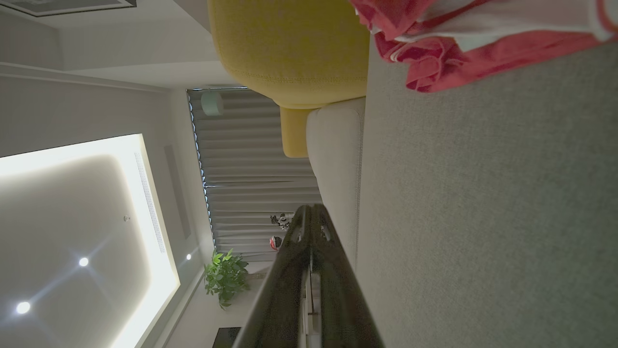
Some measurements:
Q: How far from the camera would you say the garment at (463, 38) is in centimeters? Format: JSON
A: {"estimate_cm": 12}
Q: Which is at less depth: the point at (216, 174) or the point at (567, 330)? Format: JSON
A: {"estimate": "point at (567, 330)"}
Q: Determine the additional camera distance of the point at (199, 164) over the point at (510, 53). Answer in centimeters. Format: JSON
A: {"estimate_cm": 375}
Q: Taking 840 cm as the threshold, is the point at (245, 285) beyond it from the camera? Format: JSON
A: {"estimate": false}
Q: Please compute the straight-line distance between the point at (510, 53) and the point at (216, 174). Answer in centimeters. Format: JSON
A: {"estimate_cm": 420}
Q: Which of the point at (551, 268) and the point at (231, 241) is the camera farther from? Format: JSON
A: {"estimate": "point at (231, 241)"}
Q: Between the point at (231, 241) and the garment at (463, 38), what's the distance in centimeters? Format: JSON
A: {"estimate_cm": 460}
